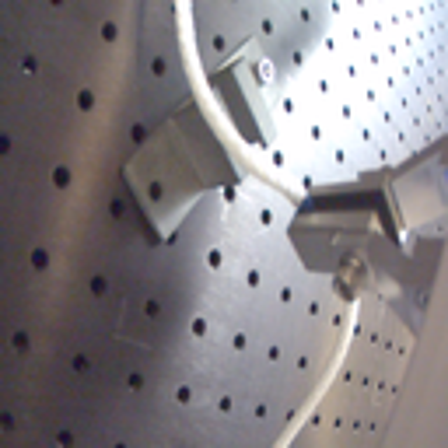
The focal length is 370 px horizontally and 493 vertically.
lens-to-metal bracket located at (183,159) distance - 15.4 centimeters
